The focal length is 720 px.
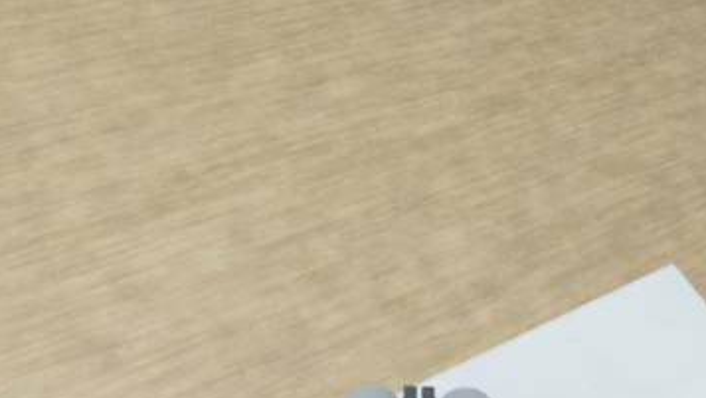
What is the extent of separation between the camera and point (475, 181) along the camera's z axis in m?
1.358

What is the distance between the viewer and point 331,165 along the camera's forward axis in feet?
4.384

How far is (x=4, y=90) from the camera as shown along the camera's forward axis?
1.346 m

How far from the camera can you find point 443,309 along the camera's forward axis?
1.178 meters

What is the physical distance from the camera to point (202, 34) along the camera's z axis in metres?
1.504

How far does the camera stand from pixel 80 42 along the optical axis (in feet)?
4.737

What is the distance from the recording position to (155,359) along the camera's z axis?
3.501ft
